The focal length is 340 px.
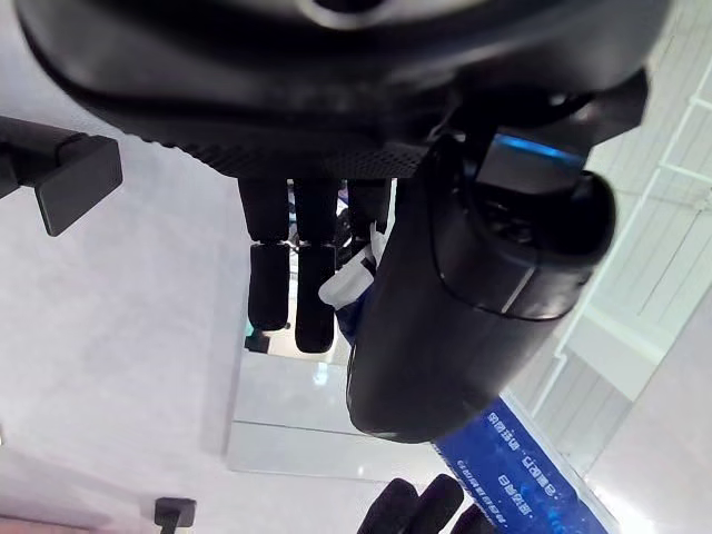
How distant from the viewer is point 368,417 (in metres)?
0.082

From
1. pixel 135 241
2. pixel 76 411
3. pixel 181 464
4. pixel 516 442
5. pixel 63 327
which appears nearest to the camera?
pixel 516 442

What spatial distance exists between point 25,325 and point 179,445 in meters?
0.255

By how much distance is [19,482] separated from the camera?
1.684 ft

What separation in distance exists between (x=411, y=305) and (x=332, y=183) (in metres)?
0.084

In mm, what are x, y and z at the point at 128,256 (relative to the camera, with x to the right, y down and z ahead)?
(-273, -26, 380)

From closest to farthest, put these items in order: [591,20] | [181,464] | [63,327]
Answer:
[591,20] → [63,327] → [181,464]

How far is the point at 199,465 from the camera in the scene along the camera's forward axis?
52.6 cm

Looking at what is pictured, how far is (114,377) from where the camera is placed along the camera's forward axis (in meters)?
0.447

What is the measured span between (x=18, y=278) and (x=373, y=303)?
0.511 m

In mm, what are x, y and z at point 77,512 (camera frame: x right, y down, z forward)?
(-485, 386, 549)

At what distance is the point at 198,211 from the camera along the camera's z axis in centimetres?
36.4

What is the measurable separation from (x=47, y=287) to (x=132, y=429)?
0.232 metres

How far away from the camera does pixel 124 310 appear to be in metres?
0.409

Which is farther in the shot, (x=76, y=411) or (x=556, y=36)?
(x=76, y=411)

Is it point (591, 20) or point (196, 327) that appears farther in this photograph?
point (196, 327)

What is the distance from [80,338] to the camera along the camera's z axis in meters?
0.420

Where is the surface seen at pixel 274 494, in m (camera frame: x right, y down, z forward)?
(-0.162, 0.362, 0.569)

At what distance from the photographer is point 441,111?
50mm

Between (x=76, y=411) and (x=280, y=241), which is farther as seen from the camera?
(x=76, y=411)

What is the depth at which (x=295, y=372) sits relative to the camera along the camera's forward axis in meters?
0.459

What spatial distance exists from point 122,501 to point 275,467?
26.0cm

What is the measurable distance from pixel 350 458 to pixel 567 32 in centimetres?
59.2
